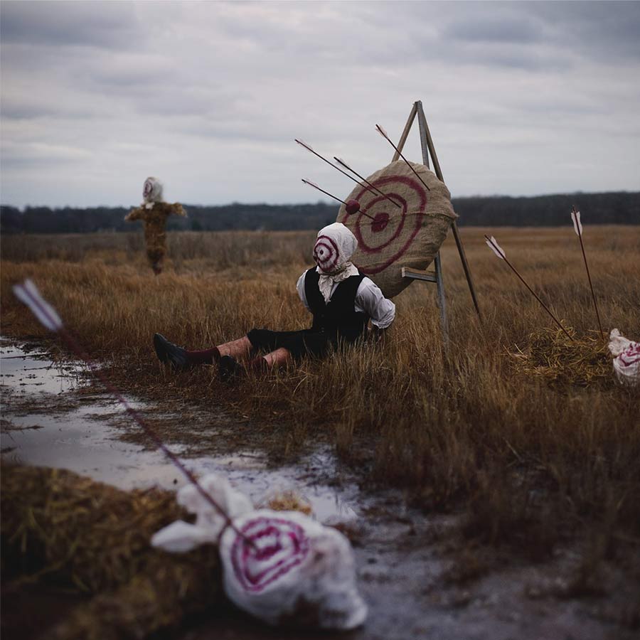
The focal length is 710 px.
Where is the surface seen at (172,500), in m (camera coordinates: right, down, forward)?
(-0.59, 0.72, 2.85)

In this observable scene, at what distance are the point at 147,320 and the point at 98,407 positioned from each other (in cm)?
247

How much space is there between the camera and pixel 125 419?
15.5 feet

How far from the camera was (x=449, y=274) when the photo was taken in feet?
43.4

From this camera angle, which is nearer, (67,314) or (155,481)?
(155,481)

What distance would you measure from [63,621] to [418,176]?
4478 mm

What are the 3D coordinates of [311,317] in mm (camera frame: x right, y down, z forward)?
(-93, -26, 7488)

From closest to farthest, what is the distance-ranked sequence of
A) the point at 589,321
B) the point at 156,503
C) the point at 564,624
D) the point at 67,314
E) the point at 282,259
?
the point at 564,624 < the point at 156,503 < the point at 589,321 < the point at 67,314 < the point at 282,259

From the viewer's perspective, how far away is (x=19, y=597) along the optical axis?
7.95ft

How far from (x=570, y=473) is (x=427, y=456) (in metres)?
0.68

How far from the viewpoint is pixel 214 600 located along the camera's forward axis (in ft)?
8.01

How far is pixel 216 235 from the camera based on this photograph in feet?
69.4

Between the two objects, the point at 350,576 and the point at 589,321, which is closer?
the point at 350,576

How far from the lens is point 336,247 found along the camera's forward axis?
5.31m

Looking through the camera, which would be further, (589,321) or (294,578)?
(589,321)

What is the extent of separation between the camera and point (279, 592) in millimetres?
2287

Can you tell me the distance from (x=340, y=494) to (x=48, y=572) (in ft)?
4.49

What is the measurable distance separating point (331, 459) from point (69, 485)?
1.53 meters

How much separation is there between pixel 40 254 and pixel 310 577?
1801cm

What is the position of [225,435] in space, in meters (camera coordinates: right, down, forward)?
(-0.58, 0.71, 4.36)

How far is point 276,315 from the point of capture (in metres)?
7.18

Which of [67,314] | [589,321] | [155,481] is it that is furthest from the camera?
[67,314]

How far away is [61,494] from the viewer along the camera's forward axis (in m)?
2.73
